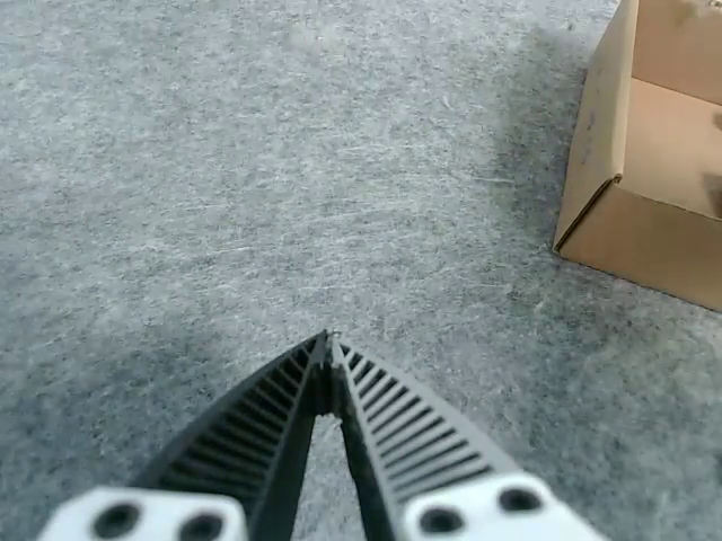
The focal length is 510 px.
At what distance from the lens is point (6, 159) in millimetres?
231

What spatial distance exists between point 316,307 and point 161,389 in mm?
63

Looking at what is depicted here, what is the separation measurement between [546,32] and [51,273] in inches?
12.14

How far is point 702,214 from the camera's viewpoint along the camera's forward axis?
18.1cm

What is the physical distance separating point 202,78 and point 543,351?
21.7 centimetres

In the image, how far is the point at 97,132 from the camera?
24.4cm

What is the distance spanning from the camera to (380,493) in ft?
0.27

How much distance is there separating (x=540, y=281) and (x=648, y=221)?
0.152 ft

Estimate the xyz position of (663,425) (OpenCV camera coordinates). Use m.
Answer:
(0.111, 0.056, 0.188)

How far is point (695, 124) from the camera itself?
0.28 metres

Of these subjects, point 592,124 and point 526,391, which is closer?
point 526,391

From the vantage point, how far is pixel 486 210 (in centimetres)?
23.7

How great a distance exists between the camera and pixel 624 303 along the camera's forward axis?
0.21 metres

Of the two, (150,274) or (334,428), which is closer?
(334,428)

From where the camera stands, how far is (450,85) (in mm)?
285

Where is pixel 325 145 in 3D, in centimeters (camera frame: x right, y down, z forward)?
(-1.8, -6.2, 25.1)

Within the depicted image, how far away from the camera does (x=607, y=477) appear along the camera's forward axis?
0.18m

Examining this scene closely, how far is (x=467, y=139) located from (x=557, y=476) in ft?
0.54

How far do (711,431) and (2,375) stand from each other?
0.26m

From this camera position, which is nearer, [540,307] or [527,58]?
[540,307]

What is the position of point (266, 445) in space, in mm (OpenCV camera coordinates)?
(-17, 31, 92)

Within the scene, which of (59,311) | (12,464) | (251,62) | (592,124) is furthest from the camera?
(251,62)

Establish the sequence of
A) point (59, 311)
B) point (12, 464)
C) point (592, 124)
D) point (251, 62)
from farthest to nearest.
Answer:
point (251, 62)
point (592, 124)
point (59, 311)
point (12, 464)
